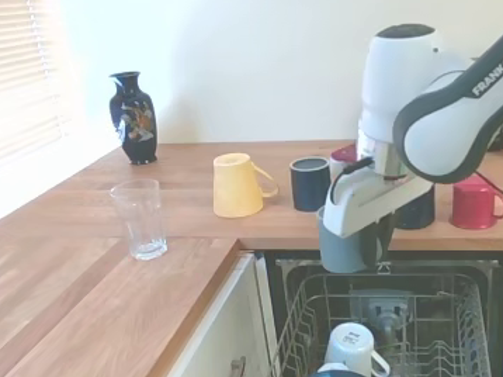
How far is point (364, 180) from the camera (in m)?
0.710
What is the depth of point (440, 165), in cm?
57.1
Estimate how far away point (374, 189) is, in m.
0.736
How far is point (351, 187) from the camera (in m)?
0.698
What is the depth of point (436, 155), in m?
0.566
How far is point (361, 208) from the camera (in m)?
0.731
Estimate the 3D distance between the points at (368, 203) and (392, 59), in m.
0.191
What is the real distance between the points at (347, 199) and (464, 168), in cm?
17.3
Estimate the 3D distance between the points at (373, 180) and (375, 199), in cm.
3.5
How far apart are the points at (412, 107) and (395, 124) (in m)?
0.026
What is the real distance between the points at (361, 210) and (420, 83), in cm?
18.0
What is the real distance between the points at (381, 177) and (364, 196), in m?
0.033
